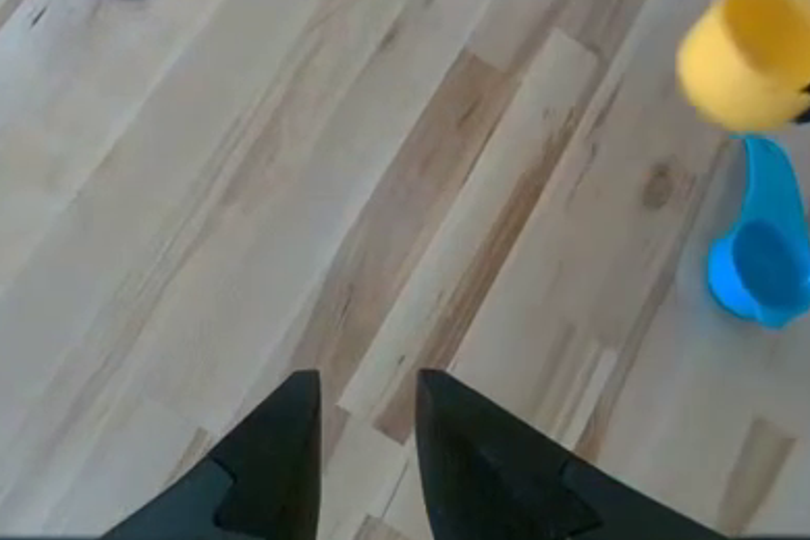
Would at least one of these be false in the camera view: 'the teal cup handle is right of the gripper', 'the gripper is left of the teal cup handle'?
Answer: No.
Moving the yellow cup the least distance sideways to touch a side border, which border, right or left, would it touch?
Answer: Right.
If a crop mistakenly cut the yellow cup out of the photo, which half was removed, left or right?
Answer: Right.
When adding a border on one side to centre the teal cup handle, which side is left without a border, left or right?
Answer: Left.
